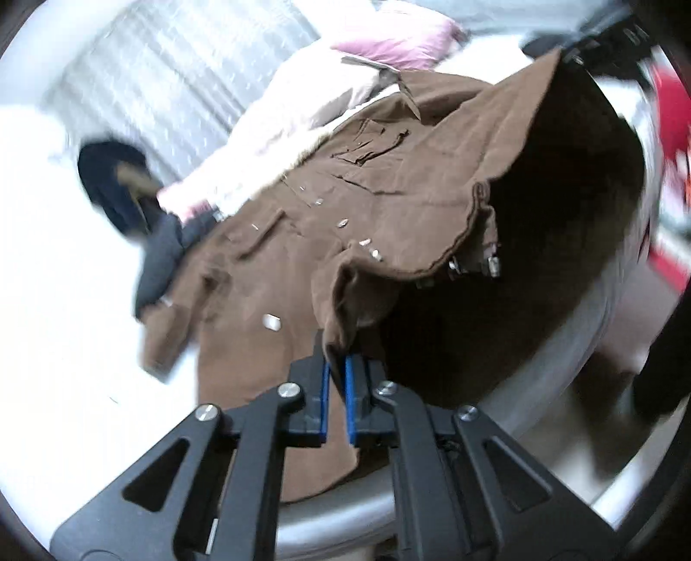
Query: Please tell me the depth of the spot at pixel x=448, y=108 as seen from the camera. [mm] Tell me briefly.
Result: The spot at pixel x=448, y=108 is at a depth of 356mm.
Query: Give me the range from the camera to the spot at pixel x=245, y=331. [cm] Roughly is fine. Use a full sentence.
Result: Seen from the camera, the spot at pixel x=245, y=331 lies at a depth of 31cm.
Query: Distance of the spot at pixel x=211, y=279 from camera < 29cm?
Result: no
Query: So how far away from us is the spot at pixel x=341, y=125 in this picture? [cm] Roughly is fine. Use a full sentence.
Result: The estimated depth of the spot at pixel x=341, y=125 from the camera is 55cm.
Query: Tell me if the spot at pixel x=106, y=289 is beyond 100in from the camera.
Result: no
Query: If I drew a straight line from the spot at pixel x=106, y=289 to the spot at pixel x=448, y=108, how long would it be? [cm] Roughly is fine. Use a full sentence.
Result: The spot at pixel x=448, y=108 lies at a distance from the spot at pixel x=106, y=289 of about 204cm.
